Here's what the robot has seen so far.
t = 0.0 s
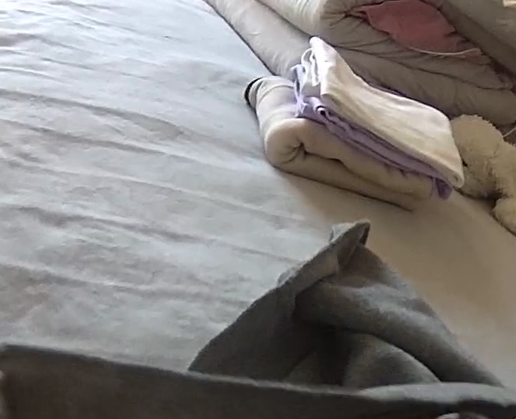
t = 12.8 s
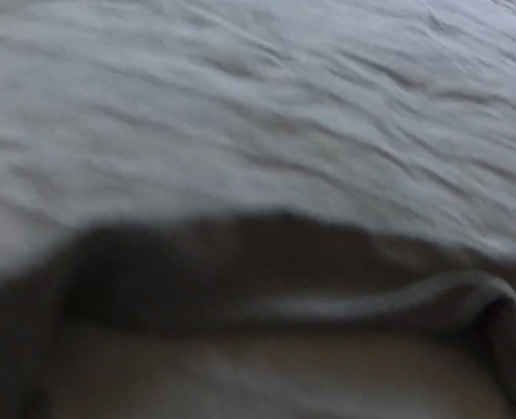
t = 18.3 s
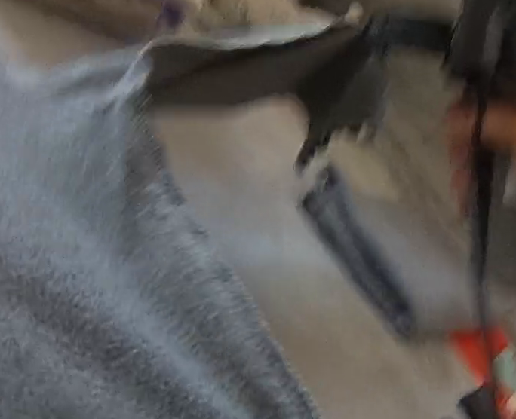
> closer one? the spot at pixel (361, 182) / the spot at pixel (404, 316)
the spot at pixel (404, 316)
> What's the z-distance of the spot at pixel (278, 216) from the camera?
around 46.4 cm
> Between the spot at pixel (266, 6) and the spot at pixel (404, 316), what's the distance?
around 42.6 cm
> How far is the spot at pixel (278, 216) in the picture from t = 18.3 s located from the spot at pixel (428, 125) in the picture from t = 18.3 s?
around 47.6 cm
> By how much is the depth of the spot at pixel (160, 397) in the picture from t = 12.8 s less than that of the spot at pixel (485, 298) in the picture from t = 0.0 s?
29.6 cm
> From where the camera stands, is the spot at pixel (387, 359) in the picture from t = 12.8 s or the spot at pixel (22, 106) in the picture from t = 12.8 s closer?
the spot at pixel (387, 359) in the picture from t = 12.8 s
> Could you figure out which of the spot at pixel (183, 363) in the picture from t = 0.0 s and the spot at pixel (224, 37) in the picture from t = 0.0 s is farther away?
the spot at pixel (224, 37) in the picture from t = 0.0 s
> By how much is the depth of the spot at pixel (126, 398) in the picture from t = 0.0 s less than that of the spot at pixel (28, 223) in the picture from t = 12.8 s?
11.2 cm
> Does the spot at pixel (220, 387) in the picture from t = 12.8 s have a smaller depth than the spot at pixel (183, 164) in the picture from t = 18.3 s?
yes
